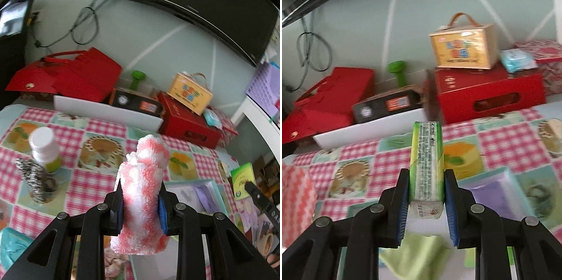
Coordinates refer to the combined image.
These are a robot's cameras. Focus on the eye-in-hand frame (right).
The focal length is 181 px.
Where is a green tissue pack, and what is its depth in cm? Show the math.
Location: (427, 163)
Edge pixels: (409, 170), (444, 170)
Size in pixels = 444 - 409 = 35 px
Real size ~ 2.1 cm
Depth = focal length * real size / size in pixels = 181 * 2.1 / 35 = 10.9 cm
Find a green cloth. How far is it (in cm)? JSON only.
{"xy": [418, 260], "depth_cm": 18.3}
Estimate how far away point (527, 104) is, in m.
0.472
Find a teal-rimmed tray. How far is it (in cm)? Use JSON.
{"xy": [483, 178], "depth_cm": 27.5}
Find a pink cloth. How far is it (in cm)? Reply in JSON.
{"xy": [286, 204], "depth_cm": 15.7}
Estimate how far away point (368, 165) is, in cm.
40.5
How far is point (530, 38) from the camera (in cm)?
59.0
